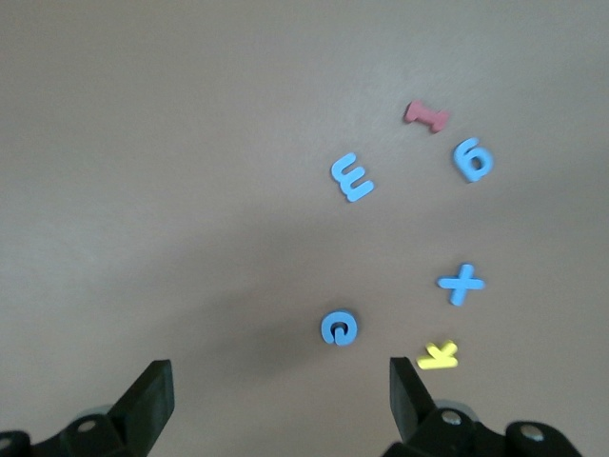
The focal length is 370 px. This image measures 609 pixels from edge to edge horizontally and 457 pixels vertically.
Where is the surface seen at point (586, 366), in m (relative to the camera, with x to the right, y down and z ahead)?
(0.252, 0.123, 0.329)

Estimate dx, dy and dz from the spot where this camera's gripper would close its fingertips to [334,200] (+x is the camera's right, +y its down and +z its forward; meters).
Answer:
(0.035, -0.085, 0.155)

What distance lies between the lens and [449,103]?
0.30 metres

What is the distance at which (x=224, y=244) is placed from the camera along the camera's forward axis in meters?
0.33

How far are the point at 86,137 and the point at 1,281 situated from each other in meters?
0.16

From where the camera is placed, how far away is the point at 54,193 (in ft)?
1.08

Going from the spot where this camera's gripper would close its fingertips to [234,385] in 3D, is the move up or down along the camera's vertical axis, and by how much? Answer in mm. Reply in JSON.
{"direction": "down", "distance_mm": 87}

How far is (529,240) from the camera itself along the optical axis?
12.42 inches

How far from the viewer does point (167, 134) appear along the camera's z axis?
0.32 m

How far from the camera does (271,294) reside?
33.3 centimetres

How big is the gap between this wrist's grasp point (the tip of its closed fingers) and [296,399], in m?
0.21

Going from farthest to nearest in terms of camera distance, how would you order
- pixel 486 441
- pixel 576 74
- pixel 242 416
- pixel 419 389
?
pixel 242 416 → pixel 576 74 → pixel 419 389 → pixel 486 441

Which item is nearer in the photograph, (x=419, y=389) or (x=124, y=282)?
(x=419, y=389)

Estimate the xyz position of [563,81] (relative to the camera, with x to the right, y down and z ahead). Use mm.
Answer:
(209, -121, 296)

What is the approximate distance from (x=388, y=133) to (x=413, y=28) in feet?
0.28

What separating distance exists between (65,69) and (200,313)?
242 millimetres

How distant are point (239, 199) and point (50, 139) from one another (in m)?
0.18

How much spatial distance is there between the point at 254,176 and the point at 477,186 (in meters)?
0.19

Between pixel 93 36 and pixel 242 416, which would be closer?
pixel 93 36

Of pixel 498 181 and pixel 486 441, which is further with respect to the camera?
pixel 498 181

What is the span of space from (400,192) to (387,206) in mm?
15

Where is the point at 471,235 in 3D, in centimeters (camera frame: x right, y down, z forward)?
(14.3, 0.5, 31.7)

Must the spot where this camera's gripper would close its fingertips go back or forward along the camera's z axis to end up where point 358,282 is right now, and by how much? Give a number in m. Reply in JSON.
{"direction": "forward", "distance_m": 0.164}

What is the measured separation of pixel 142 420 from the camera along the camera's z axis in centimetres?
12.0

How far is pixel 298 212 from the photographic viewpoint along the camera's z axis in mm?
322

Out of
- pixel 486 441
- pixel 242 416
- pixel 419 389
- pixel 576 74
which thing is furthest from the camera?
pixel 242 416

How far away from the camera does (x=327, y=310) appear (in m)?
0.33
